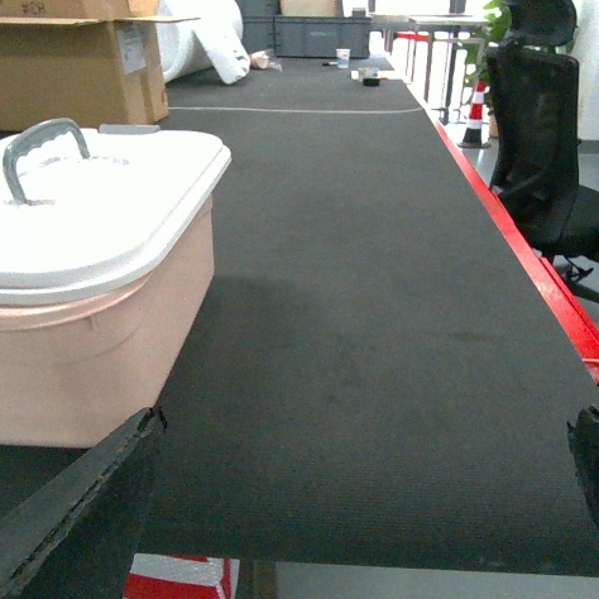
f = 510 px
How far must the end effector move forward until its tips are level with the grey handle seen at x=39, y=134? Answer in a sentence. Looking down the gripper's axis, the fingertips are behind the grey handle seen at x=39, y=134 by 33.0 centimeters.
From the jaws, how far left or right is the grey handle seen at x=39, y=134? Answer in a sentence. With respect to the gripper tips, the lateral displacement of the grey handle seen at x=39, y=134 is 23.3 centimeters left.
